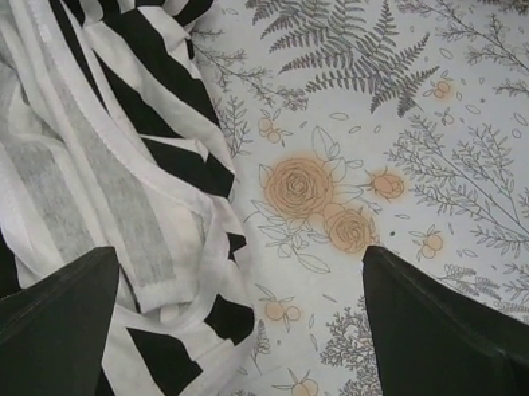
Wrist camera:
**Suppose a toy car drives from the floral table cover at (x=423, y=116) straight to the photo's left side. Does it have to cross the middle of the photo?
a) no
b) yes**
b

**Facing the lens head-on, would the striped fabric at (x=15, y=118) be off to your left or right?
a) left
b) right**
b

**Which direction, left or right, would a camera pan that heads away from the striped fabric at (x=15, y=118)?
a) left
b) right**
b

